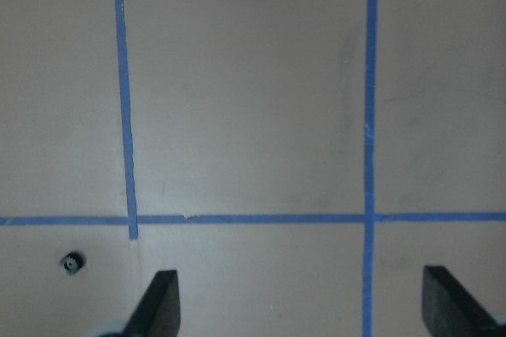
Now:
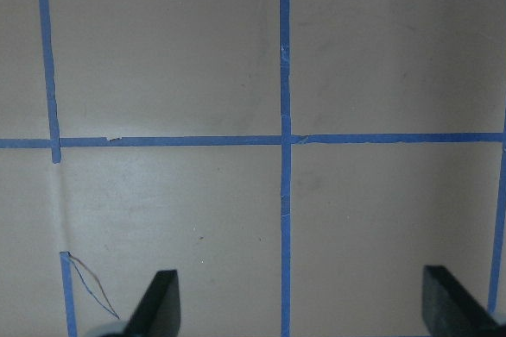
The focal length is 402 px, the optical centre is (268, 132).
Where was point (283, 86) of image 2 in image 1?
[367, 164]
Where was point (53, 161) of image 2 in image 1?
[130, 238]
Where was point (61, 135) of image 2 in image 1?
[139, 213]
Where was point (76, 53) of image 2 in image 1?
[154, 131]
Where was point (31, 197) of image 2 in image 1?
[108, 273]
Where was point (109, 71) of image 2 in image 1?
[187, 149]
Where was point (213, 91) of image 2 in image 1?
[293, 169]
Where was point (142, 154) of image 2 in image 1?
[220, 232]
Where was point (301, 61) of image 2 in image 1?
[386, 138]
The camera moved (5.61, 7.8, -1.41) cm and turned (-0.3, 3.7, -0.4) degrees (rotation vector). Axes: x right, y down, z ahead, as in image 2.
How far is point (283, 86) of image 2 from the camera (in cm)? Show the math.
Match in image 1: (367, 164)
Lens distortion: small
Without the rotation = (367, 164) rotated by (0.3, -3.7, 0.4) degrees = (340, 162)
Shift in y = 162 - 86 = 76 px
Pixels from centre = 162 - 132 = 30 px
Depth = (focal length × move down - pixels from centre × move ahead) / shift = (402 × 7.8 - 30 × (-1.41)) / 76 = (3135.6 - (-42.3)) / 76 = 3177.9 / 76 = 41.8 cm
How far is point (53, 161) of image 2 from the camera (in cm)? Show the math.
Match in image 1: (130, 238)
Lens distortion: small
Without the rotation = (130, 238) rotated by (0.3, -3.7, 0.4) degrees = (100, 237)
Shift in y = 237 - 161 = 76 px
Pixels from centre = 237 - 132 = 105 px
Depth = (focal length × move down - pixels from centre × move ahead) / shift = (402 × 7.8 - 105 × (-1.41)) / 76 = (3135.6 - (-148.05)) / 76 = 3283.65 / 76 = 43.2 cm
